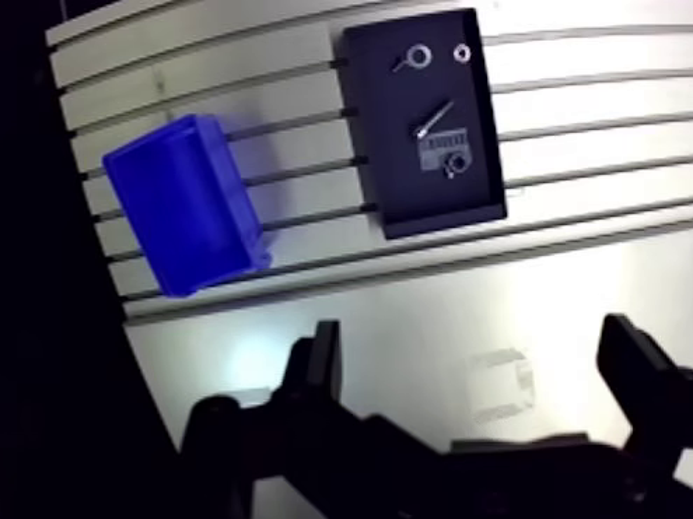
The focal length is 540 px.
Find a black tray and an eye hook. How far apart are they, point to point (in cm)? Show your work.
Black tray: at (396, 182), depth ≈ 53.4 cm
Eye hook: at (417, 58), depth ≈ 48.9 cm
Difference in the image plane ≈ 11.9 cm
Depth difference = 53.4 - 48.9 = 4.5 cm
Straight-line distance = √(difference in the image plane² + depth difference²) = √(11.9² + 4.5²) = 12.7 cm
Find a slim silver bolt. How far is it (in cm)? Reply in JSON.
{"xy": [434, 118], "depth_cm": 50.3}
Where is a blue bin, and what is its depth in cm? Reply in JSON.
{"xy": [186, 203], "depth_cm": 53.7}
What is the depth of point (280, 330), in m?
0.584
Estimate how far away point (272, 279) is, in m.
0.572
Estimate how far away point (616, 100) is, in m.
0.508
